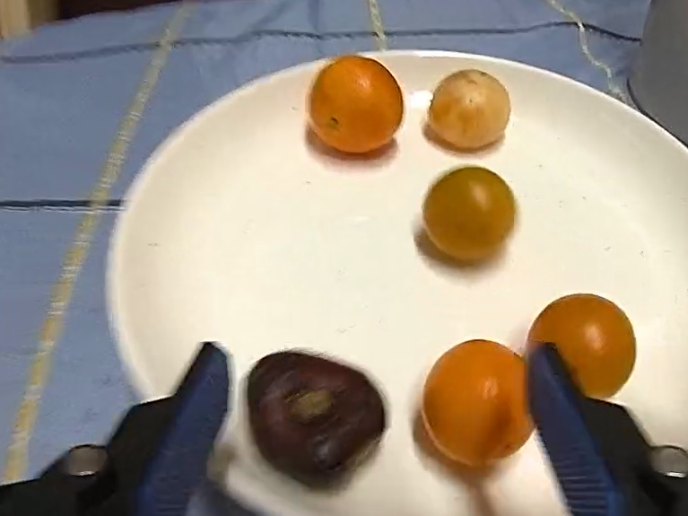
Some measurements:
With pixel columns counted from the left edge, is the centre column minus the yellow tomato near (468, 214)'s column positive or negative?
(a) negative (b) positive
(a) negative
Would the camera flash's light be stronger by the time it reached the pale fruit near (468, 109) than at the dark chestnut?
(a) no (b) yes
(a) no
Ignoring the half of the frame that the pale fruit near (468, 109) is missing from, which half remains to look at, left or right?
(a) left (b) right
(b) right
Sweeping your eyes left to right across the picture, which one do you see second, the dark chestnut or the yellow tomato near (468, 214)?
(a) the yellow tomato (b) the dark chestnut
(a) the yellow tomato
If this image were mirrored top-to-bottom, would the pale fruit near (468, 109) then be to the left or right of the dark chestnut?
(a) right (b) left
(a) right
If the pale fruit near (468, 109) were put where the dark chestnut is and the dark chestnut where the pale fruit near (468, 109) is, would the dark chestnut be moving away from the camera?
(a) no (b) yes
(b) yes
